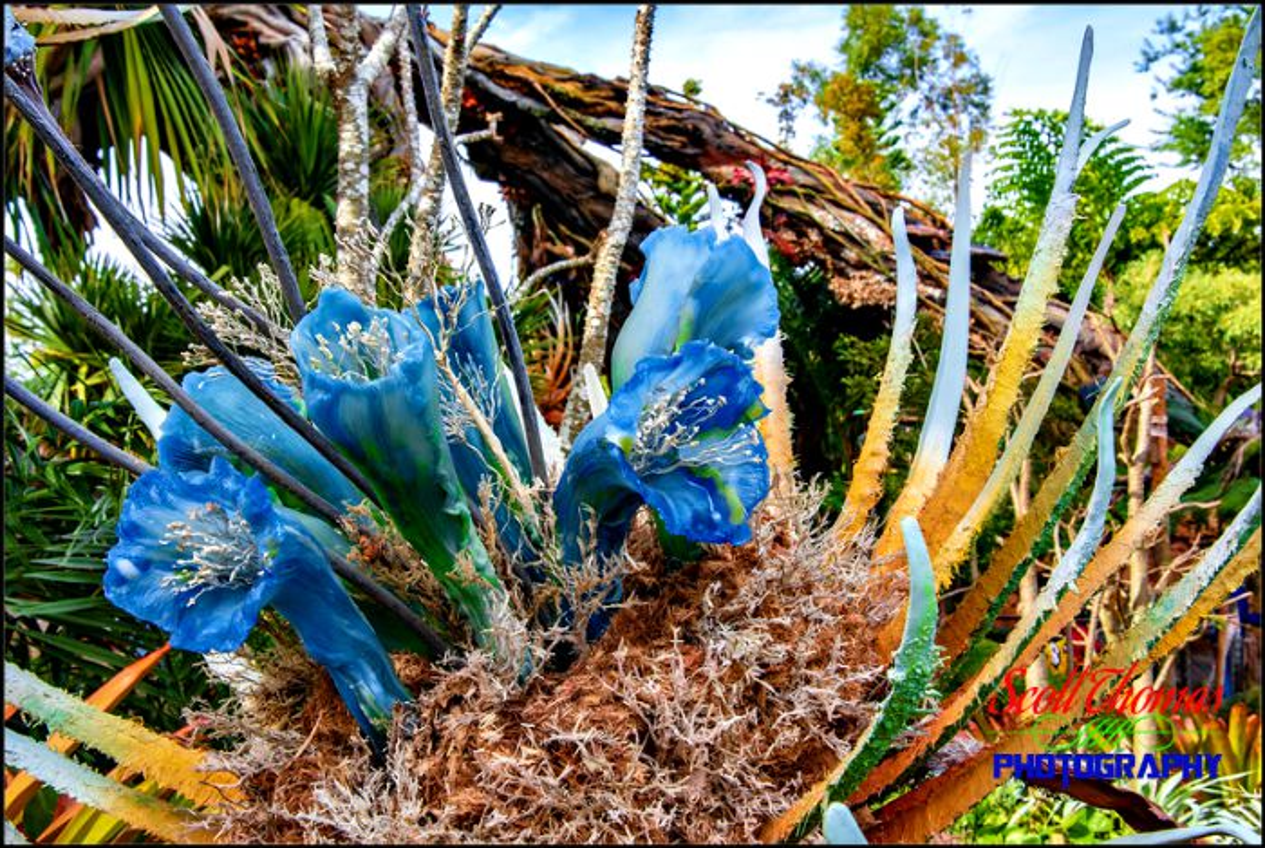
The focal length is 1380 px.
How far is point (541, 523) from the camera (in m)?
1.186
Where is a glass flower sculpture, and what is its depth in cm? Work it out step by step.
Location: (449, 460)
Edges: (107, 574), (774, 329)
Span in pixels = sqrt((774 - 107)^2 + (574 - 329)^2) = 711 px
Physical span ≈ 58.0 cm
Depth = focal length * physical span / span in pixels = 1380 * 58.0 / 711 = 112.6 cm
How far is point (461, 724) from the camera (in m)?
1.113
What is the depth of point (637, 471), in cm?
113.7
